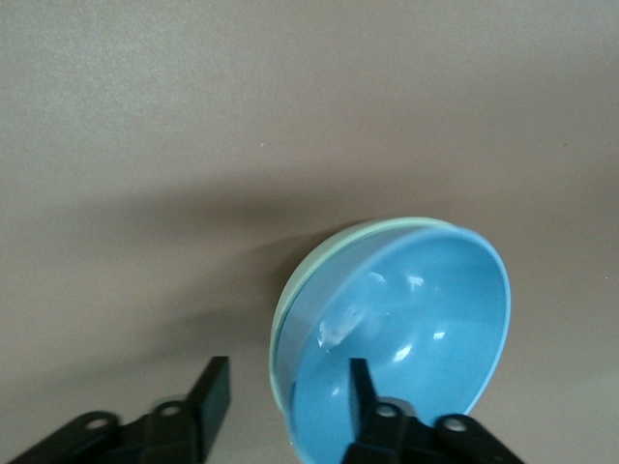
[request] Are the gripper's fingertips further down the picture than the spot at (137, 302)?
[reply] yes
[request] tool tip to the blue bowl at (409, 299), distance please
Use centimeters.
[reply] 9 cm
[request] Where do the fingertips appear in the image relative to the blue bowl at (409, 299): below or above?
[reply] below
